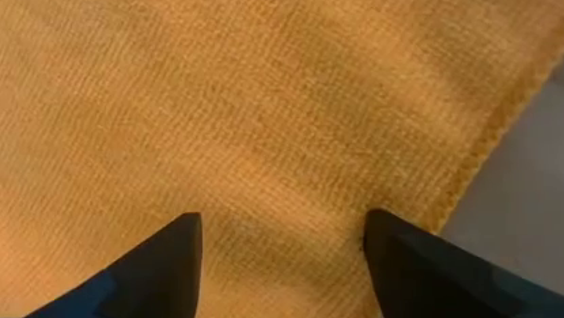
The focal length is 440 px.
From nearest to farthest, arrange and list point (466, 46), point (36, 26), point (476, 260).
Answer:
point (476, 260) → point (466, 46) → point (36, 26)

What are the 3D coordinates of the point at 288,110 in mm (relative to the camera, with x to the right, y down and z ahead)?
(2, -13, 117)

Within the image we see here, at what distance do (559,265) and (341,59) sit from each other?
0.232 ft

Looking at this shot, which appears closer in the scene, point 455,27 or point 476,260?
point 476,260

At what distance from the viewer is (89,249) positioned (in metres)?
0.13

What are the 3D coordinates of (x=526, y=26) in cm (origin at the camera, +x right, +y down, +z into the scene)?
(5.6, -3.1, 10.6)

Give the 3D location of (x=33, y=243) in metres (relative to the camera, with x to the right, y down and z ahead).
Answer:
(-0.078, 0.027, 0.132)

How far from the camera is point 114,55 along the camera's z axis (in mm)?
125

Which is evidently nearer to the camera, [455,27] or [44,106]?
[455,27]

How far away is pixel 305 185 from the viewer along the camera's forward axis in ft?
0.38

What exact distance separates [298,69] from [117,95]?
0.05 meters

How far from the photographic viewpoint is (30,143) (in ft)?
0.43

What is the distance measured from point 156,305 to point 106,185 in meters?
0.07

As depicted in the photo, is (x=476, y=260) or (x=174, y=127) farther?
(x=174, y=127)

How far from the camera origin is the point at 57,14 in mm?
127

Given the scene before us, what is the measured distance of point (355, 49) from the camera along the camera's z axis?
0.11 metres

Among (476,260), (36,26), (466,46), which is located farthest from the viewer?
(36,26)

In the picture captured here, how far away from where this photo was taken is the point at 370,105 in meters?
0.11

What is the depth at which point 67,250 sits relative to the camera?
130 millimetres

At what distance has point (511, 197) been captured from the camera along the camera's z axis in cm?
10.9

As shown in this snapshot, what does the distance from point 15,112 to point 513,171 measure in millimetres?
141

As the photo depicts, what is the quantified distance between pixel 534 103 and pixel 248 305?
0.287 ft
